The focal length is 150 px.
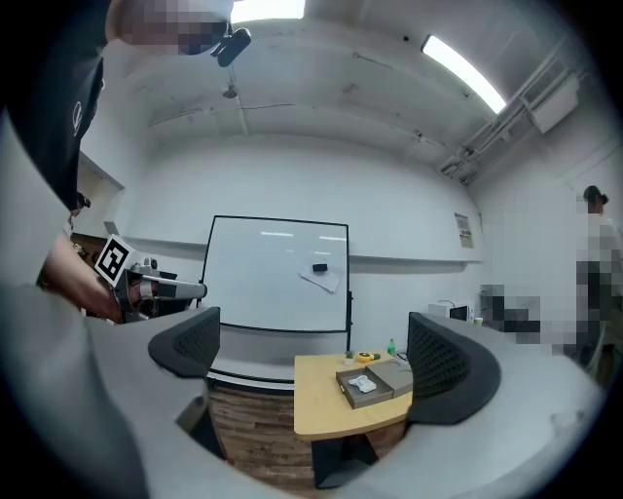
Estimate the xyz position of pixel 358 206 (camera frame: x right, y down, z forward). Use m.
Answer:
(0.525, -0.453, 1.551)

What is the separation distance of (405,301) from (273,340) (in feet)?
4.904

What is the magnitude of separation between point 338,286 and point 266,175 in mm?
1410

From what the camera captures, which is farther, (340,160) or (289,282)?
(340,160)

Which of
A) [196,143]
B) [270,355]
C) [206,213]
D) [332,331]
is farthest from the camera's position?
[196,143]

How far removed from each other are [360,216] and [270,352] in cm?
167.1

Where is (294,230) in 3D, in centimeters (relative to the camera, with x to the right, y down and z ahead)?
(-14.0, -14.0, 122.8)

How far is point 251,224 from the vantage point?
47.44 inches

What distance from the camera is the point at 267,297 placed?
1.081 meters

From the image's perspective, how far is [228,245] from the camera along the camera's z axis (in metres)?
1.144

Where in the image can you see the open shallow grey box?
(347,390)

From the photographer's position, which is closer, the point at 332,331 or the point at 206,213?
the point at 332,331

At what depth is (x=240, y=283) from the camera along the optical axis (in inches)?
42.75

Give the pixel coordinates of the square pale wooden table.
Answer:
(317,414)

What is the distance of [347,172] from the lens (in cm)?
166.9

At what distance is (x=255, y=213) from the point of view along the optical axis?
1.429 meters

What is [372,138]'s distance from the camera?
1.728 m

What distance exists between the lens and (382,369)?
552 millimetres

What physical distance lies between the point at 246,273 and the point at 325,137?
2024 mm
